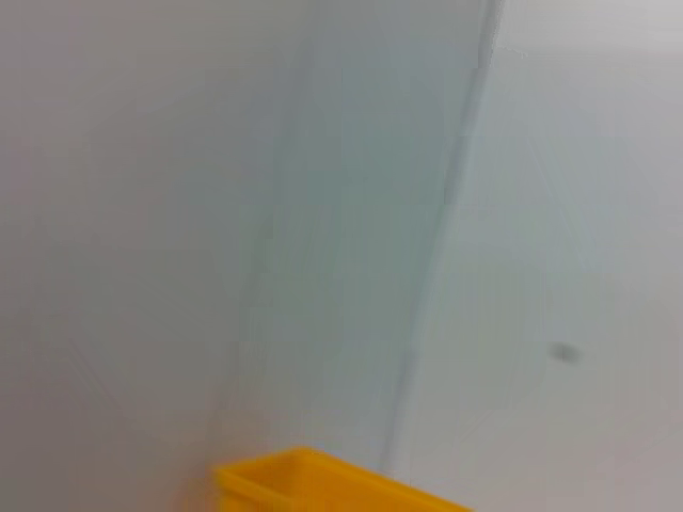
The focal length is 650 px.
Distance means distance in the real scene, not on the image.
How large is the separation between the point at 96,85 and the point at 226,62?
12.2 centimetres

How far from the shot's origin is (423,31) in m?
0.771

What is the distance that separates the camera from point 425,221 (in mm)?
873

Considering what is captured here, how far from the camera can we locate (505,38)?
921 mm

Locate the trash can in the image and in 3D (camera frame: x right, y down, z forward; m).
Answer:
(321, 490), at (-0.012, 0.222, 0.626)

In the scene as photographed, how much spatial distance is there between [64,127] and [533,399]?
0.669 m

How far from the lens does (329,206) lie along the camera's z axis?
668 millimetres

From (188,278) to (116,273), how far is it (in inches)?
2.74

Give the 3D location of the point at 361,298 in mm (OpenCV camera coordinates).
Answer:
(32, 46, 762)

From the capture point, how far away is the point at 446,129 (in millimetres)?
877

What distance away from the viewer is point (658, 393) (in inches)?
31.08

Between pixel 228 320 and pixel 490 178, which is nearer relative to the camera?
pixel 228 320

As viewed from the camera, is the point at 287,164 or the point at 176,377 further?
the point at 287,164

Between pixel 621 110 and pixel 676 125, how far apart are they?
2.64 inches

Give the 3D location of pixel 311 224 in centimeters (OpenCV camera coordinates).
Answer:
(-2.3, -3.4, 64.6)

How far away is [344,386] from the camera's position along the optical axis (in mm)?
768

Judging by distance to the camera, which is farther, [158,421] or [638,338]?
[638,338]

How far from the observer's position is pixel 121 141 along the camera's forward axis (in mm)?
440
